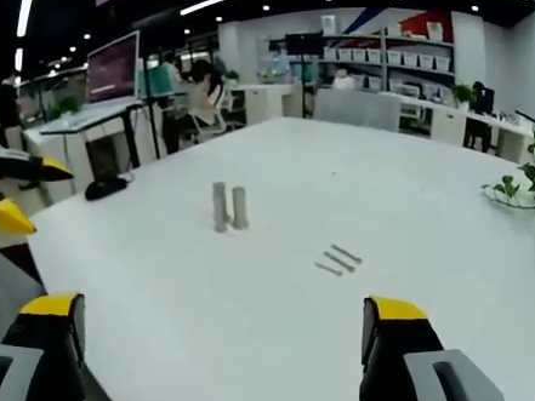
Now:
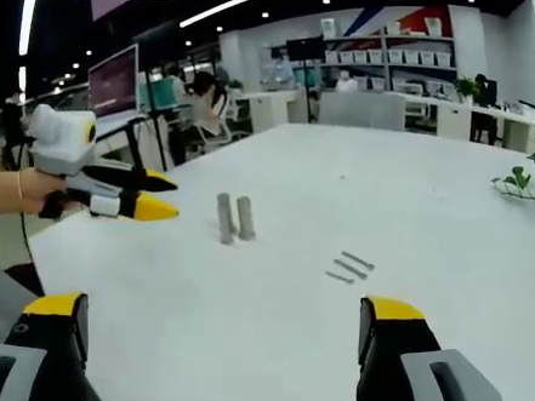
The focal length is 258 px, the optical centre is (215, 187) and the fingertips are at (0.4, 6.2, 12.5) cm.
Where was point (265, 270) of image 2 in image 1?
[257, 259]
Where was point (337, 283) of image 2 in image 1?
[326, 275]
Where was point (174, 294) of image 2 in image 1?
[168, 279]
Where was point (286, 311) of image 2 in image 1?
[277, 299]
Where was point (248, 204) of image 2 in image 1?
[242, 194]
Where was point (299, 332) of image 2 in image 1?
[289, 319]
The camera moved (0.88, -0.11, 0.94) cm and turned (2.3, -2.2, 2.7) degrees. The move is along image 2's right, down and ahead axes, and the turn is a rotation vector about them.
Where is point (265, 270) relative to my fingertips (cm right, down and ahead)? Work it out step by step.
Match in image 1: (257, 259)
Lens distortion: small
Without the rotation = (257, 259) rotated by (-2.3, 2.2, -2.7) degrees = (271, 269)
Shift in x = 271 - 265 = 6 px, too small to triangulate
Depth ≈ 31.4 cm
Right of the camera ≈ 6.3 cm
Down from the camera ≈ 10.7 cm
From the fingertips = (right, down, depth) - fingertips = (6.3, 10.7, 31.4) - (0.4, 6.2, 12.5) = (5.9, 4.5, 18.9) cm
Between the fingers? no
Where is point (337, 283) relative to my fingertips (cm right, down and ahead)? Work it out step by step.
Match in image 1: (326, 275)
Lens distortion: too large to triangulate
Depth ≈ 26.5 cm
Right of the camera ≈ 14.4 cm
Down from the camera ≈ 11.4 cm
From the fingertips = (right, down, depth) - fingertips = (14.4, 11.4, 26.5) - (0.4, 6.2, 12.5) = (14.0, 5.2, 14.0) cm
Between the fingers? no
